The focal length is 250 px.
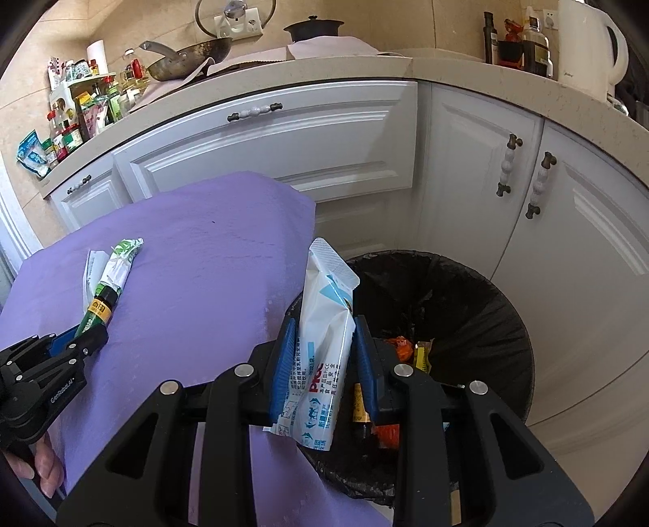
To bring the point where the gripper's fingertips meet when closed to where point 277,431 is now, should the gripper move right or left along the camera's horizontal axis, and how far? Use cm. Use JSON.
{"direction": "left", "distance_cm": 2.3}

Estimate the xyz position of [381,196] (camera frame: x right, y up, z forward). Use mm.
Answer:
(173, 200, 736)

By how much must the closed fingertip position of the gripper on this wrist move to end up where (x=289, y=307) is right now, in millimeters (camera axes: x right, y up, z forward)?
(-27, 3, 53)

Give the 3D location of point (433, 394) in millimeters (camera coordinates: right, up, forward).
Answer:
(33, -41, 64)

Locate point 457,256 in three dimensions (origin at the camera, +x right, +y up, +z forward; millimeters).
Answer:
(342, 14, 585)

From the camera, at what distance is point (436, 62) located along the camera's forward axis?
372 mm

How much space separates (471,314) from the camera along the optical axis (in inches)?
10.42

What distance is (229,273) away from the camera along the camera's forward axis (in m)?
0.197

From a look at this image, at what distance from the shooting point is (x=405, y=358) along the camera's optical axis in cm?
29.0

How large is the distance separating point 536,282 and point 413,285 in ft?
0.848

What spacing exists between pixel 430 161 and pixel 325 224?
36.8 centimetres

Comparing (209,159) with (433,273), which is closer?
(433,273)

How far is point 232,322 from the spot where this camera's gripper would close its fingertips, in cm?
7.3

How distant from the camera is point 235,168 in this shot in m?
0.539

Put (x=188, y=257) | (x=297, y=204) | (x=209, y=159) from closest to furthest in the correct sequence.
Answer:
(x=188, y=257)
(x=297, y=204)
(x=209, y=159)

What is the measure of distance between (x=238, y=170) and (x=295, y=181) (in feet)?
0.477

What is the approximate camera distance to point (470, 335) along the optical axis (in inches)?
10.15

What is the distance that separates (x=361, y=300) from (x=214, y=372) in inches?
8.87

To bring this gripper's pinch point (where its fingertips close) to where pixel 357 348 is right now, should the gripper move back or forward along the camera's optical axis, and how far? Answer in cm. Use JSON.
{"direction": "back", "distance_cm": 2.8}

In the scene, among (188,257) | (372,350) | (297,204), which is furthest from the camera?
(297,204)

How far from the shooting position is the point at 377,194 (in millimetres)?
729

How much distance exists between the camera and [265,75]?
42.9 centimetres

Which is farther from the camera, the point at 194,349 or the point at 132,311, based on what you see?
the point at 132,311

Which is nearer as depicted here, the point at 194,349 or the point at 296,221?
the point at 194,349

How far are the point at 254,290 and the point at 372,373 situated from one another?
0.125 metres

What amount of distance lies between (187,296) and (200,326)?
3.7 cm

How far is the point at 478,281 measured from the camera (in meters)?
0.259
